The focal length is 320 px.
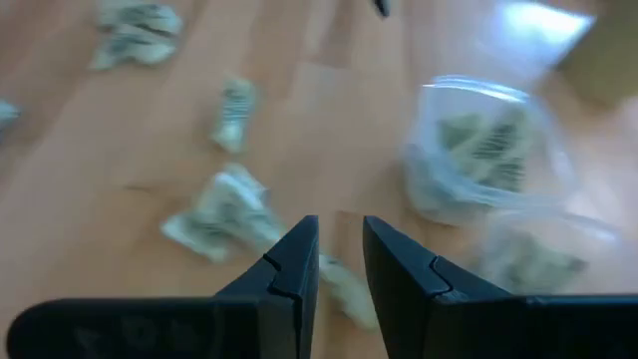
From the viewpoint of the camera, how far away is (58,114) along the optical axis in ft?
0.64

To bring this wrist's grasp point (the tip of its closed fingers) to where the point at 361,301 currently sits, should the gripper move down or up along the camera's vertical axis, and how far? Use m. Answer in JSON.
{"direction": "down", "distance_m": 0.043}

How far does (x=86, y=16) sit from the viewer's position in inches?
9.48

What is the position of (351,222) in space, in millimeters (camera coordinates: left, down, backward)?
(-21, 27, -196)

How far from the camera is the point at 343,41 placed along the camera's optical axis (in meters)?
0.29

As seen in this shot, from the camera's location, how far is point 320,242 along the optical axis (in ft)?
0.61

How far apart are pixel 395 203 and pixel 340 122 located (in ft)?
0.23

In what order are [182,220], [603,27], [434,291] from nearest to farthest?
[434,291] → [182,220] → [603,27]

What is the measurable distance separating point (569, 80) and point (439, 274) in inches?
14.15

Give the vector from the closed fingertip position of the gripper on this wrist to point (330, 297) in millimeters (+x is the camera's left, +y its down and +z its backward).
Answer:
(3, 45, -63)

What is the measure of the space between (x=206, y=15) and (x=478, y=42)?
0.863ft

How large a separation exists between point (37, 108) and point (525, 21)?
470 mm

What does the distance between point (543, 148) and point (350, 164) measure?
117 millimetres

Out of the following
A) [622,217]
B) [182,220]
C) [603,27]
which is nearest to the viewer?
[182,220]

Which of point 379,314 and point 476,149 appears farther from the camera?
point 476,149

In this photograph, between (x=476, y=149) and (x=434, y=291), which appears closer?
(x=434, y=291)

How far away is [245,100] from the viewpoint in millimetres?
221

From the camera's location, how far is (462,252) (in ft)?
0.66

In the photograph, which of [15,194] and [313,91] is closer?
[15,194]

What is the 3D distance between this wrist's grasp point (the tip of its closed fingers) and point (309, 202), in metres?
0.09

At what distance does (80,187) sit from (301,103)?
5.76 inches

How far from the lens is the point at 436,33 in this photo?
0.32 meters

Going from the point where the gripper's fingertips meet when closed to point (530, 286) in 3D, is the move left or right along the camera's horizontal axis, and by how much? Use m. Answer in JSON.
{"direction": "right", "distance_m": 0.084}

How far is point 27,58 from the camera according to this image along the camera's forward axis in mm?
211

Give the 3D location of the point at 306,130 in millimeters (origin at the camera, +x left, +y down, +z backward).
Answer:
(7, -33, -227)

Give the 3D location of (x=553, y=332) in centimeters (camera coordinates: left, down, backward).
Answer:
(-2.7, 1.8, -3.7)

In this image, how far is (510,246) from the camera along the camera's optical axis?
0.480 feet
